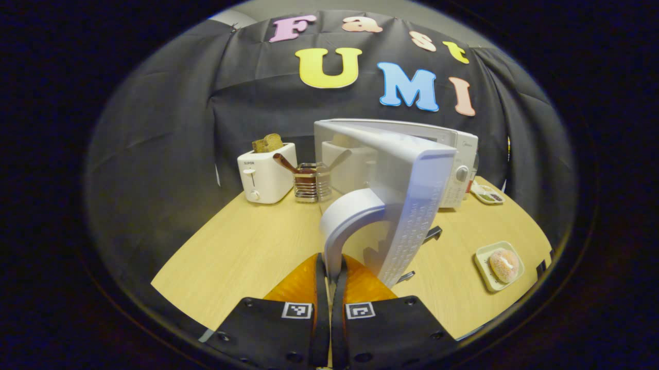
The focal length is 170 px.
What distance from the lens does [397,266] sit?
11.8cm

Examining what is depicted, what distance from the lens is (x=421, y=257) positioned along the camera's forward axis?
0.926 feet

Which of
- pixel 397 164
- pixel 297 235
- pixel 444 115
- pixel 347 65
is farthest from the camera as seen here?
pixel 444 115

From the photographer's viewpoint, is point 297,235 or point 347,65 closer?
point 297,235

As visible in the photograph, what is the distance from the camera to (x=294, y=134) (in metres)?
0.771

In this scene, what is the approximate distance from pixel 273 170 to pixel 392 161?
42.7 centimetres

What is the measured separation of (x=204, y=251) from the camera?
11.04 inches

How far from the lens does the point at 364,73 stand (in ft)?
2.111

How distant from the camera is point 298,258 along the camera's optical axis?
11.92 inches

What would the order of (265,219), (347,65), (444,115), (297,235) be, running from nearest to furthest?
(297,235), (265,219), (347,65), (444,115)

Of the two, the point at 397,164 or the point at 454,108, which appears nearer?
the point at 397,164

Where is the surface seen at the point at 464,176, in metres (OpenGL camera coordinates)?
(0.381, 0.044, -0.350)

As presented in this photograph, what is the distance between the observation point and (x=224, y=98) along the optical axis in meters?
0.622

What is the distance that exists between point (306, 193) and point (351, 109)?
0.567 metres

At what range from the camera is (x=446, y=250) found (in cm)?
28.6

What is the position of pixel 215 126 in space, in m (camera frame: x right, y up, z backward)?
(-0.636, 0.396, -0.682)

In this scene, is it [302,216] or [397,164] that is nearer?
[397,164]

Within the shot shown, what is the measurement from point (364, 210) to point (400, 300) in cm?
6.5

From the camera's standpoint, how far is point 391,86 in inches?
26.65

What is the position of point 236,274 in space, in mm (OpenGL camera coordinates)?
(-184, -190, -242)

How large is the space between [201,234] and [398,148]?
495 millimetres

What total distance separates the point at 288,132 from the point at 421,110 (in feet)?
2.487

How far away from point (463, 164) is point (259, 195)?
0.609 meters
